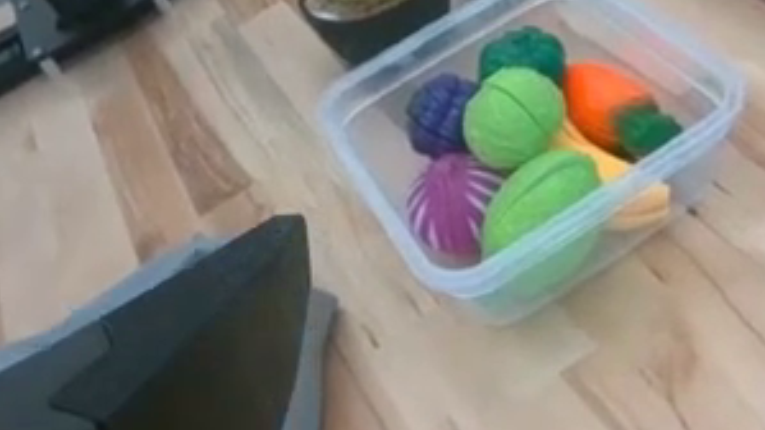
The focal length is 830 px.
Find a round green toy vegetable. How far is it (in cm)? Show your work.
Pixel: (525, 47)
Edges: (485, 51), (564, 56)
Size in the image = √((564 − 485)² + (56 − 51)²) = 79 px
True size ≈ 4.4 cm
Depth = focal length × true size / size in the image = 830 × 4.4 / 79 = 46.2 cm
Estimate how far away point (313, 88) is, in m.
0.576
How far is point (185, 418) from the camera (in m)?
0.070
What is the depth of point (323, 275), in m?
0.449
